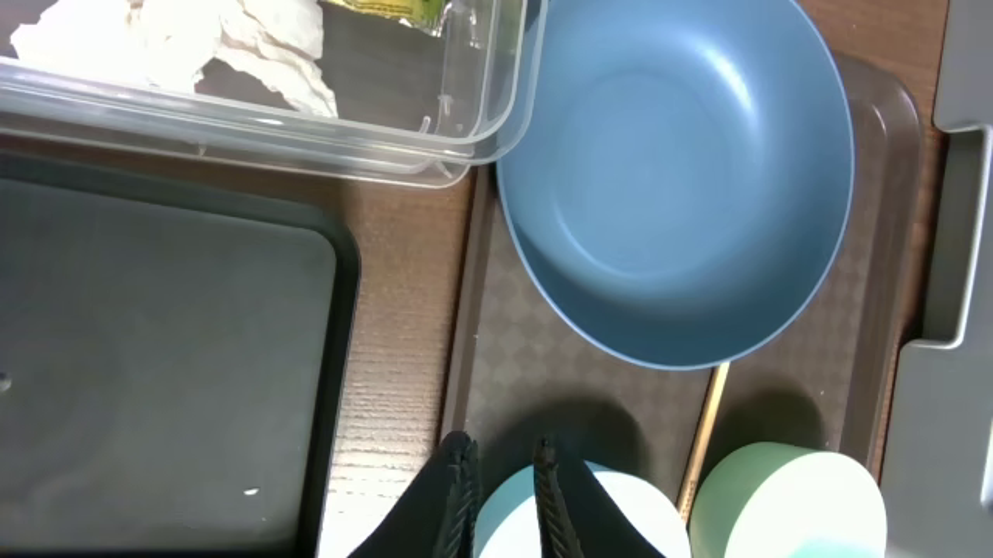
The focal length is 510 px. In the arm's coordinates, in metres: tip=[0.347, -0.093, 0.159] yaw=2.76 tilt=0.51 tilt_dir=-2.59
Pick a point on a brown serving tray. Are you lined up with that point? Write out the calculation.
Brown serving tray: pixel (536, 382)
Where the gripper would land: (392, 330)
Error right in the image ~ 0.078 m
Error up in the image ~ -0.031 m
Image right, in the arm's axes = (cos(yaw), sin(yaw)) = (cos(2.76), sin(2.76)) = (-0.928, 0.372)
Image up, in the arm's axes = (-sin(yaw), cos(yaw)) = (-0.372, -0.928)
Move = error right * image right + error up * image up = 0.078 * (-0.928, 0.372) + (-0.031) * (-0.372, -0.928) = (-0.061, 0.058) m
Goal = tip + move = (0.347, -0.093) + (-0.061, 0.058) = (0.286, -0.035) m
Distance to move = sqrt((-0.061)**2 + 0.058**2) = 0.084 m
Lined up (within 0.02 m)? 0.084 >= 0.02, so no
